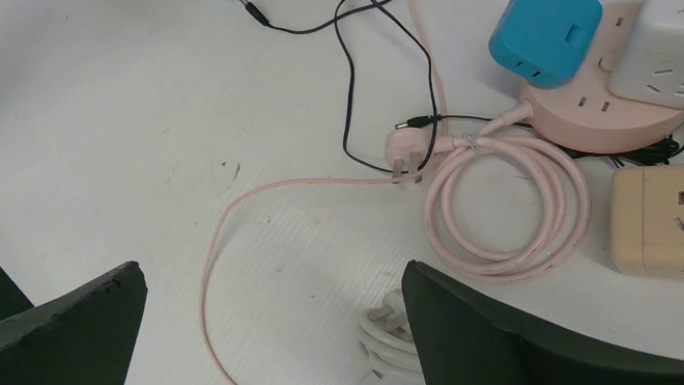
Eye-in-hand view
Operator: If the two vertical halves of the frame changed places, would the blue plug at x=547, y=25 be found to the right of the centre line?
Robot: no
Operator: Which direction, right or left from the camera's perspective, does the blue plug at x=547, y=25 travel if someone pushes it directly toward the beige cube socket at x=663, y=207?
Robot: right
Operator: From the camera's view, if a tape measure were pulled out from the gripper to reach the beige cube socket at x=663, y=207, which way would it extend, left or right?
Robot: right
